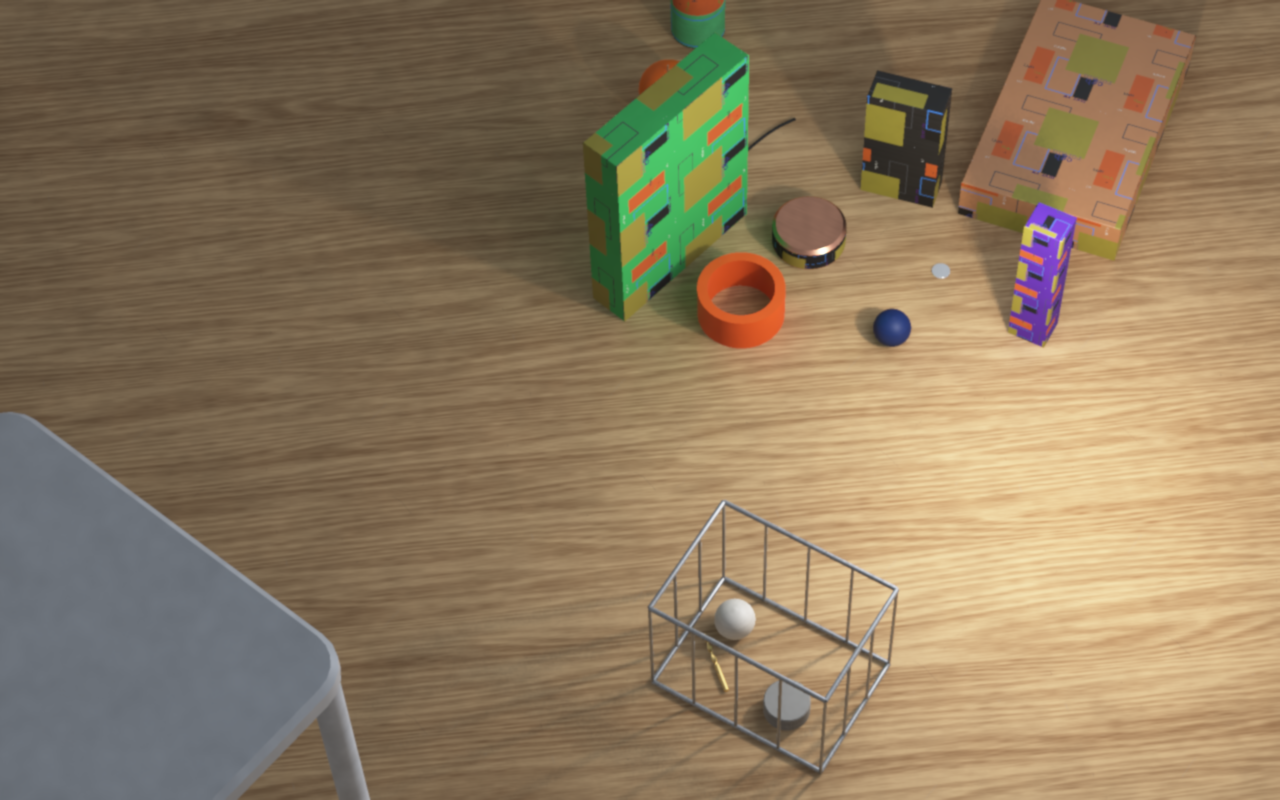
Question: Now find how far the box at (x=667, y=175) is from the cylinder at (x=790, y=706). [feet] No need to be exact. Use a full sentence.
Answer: Going straight from the cylinder at (x=790, y=706) to the box at (x=667, y=175) covers 2 ft.

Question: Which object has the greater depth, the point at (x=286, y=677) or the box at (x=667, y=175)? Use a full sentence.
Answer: Of the two, the point at (x=286, y=677) and the box at (x=667, y=175), the farther is the box at (x=667, y=175).

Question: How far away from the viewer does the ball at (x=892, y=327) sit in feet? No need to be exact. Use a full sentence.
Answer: Along the camera's viewing axis, the ball at (x=892, y=327) is 10 ft out.

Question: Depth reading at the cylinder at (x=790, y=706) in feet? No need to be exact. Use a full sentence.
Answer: The distance between the lens and the cylinder at (x=790, y=706) is 9 ft.

